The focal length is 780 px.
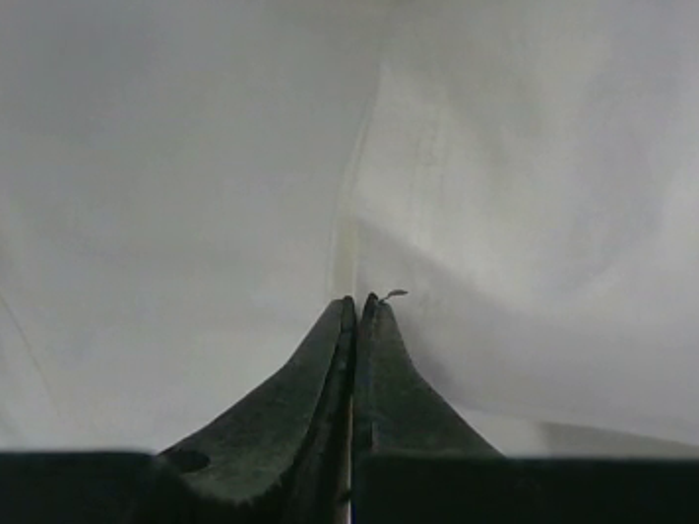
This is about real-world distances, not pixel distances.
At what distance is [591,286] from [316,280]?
0.269ft

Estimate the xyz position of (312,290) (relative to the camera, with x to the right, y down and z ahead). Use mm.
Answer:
(-11, 8, 225)

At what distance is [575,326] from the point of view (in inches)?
6.84

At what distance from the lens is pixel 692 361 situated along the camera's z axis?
0.170 m

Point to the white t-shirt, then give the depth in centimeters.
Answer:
(134, 113), 24.2 centimeters

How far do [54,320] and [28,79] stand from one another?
0.260 ft

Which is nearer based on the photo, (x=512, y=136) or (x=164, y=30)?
(x=512, y=136)

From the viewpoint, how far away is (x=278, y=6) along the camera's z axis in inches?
8.75

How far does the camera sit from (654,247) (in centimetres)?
17.0

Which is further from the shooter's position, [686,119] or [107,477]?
[686,119]

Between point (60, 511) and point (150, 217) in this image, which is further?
point (150, 217)

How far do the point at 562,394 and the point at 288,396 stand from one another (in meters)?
0.102

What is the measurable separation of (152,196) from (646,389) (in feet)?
0.504

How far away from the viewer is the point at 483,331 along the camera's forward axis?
180 millimetres

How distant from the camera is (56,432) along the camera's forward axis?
0.260 meters

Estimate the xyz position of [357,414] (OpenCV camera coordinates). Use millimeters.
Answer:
(1, 18, 93)

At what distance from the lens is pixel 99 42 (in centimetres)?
24.5

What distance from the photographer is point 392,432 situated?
0.085 m
